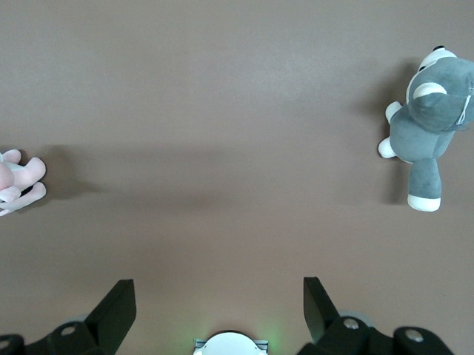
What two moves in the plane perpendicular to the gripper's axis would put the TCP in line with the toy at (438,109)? 0.313 m right, 0.133 m up
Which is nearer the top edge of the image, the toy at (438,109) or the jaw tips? the toy at (438,109)
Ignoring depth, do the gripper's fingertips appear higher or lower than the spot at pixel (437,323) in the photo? higher
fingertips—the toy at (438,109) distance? approximately 0.437 m
